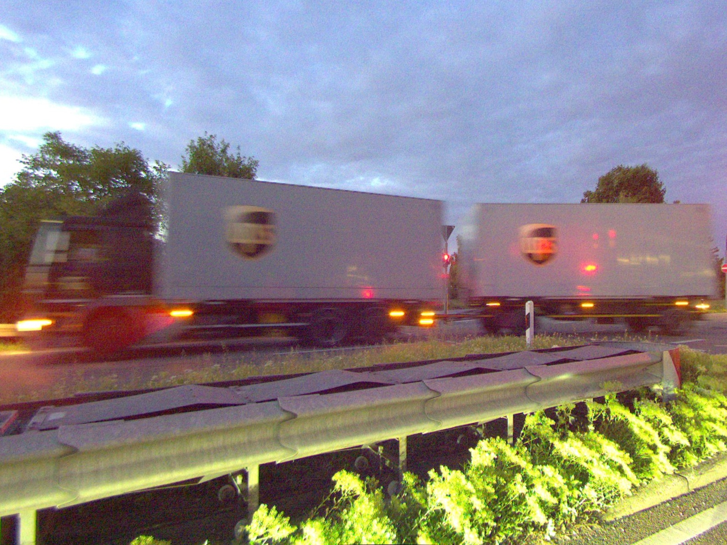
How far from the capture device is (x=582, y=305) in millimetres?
14050

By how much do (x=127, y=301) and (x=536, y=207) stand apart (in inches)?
445

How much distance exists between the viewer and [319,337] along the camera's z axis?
38.9 ft

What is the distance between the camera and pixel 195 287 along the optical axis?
10.3m

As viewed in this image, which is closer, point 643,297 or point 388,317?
point 388,317

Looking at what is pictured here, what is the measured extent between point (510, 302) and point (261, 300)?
7.49 meters

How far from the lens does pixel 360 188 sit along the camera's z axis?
1193 centimetres

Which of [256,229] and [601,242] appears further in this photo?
[601,242]

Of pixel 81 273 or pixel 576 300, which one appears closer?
pixel 81 273

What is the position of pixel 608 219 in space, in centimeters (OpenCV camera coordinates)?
(758, -158, 1344)

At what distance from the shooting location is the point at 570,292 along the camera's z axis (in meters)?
13.3

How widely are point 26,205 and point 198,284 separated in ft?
33.6

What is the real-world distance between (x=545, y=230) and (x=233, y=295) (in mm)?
9271

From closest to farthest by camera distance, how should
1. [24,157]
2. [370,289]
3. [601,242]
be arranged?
[370,289]
[601,242]
[24,157]

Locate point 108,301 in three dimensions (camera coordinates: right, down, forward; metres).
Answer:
(-5.33, 0.59, 9.72)

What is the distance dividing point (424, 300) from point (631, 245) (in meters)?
6.77

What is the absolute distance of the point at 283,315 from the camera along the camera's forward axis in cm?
1125

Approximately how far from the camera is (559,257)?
13400 millimetres

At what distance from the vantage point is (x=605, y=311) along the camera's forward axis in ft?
45.6

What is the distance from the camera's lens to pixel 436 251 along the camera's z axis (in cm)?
1270

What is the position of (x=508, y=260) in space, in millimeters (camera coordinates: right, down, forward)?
(4452, -364, 13457)

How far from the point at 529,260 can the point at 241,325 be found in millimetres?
8527

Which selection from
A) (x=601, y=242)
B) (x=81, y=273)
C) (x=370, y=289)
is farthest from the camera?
(x=601, y=242)
